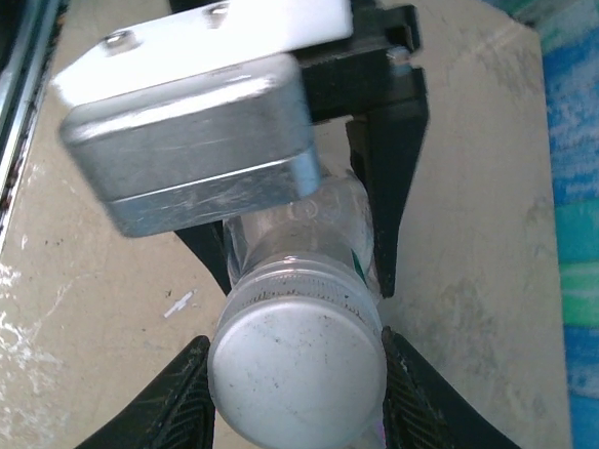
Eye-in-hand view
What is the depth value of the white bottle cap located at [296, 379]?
83 mm
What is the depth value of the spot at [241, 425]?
87 mm
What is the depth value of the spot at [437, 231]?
529 mm
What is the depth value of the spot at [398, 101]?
120 mm
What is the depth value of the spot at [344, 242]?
119 mm
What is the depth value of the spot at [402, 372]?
73 mm
